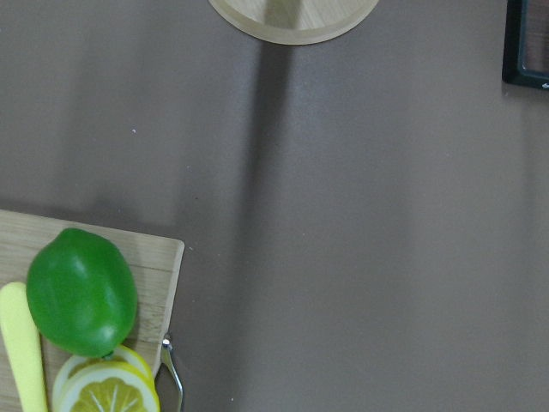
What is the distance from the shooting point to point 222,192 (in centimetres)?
27.8

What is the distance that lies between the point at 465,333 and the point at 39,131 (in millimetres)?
328

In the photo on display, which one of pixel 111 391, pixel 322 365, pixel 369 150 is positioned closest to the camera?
pixel 111 391

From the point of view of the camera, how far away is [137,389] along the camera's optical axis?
22.8 centimetres

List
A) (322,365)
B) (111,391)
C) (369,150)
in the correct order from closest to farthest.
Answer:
1. (111,391)
2. (322,365)
3. (369,150)

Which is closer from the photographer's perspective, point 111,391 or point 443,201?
point 111,391

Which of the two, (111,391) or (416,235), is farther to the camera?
(416,235)

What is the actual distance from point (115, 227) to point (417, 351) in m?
0.222

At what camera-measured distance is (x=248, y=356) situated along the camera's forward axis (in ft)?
0.866

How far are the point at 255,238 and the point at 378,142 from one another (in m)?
0.113

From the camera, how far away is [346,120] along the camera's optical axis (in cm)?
28.9

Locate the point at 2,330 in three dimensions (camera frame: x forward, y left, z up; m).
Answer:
(0.237, 0.164, -0.076)

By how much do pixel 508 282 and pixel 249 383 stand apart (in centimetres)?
19.3

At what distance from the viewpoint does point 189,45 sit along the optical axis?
29.2cm

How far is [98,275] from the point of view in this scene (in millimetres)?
211

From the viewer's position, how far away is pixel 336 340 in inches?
10.56

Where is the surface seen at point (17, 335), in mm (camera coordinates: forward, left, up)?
(236, 154, -78)

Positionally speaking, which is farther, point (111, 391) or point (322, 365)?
point (322, 365)

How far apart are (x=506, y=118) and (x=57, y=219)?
1.082 ft

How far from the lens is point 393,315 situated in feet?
0.893

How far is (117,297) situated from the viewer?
0.704 ft

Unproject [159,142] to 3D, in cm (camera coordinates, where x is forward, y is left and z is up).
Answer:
(28.1, 8.2, 4.4)

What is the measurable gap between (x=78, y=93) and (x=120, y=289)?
0.153m
